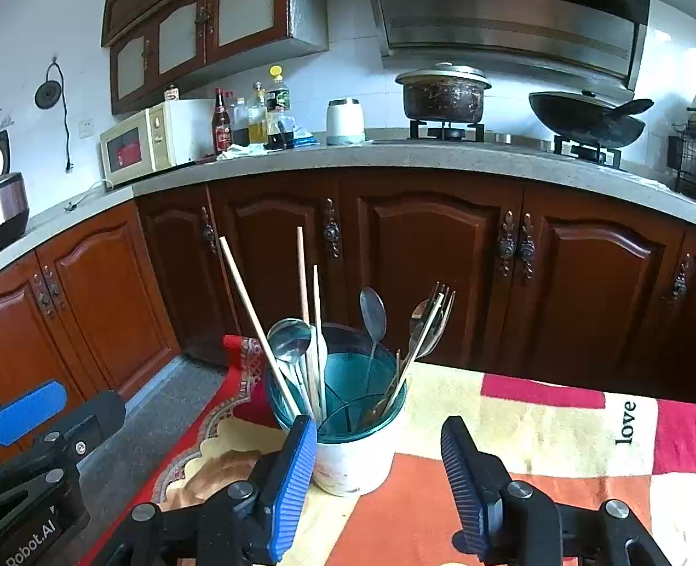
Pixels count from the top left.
**Question:** Need the closer of the surface at (x=427, y=244) and the surface at (x=469, y=147) to the camera.
**Answer:** surface at (x=469, y=147)

**Question:** Please report the distance between the lens and the surface at (x=377, y=523). Report lengths in inches. Just the number.
**Answer:** 10.3

**Question:** Camera distance of the surface at (x=494, y=279), in inches? Just the number.
**Answer:** 27.6

**Question:** I need the actual distance from the surface at (x=469, y=147) to the surface at (x=420, y=338), not the on-screen one. Report lengths in inches. Just the number.
**Answer:** 20.6

**Question:** Which one is more distant from the lens: the surface at (x=92, y=426) or the surface at (x=420, y=338)?
**Answer:** surface at (x=420, y=338)

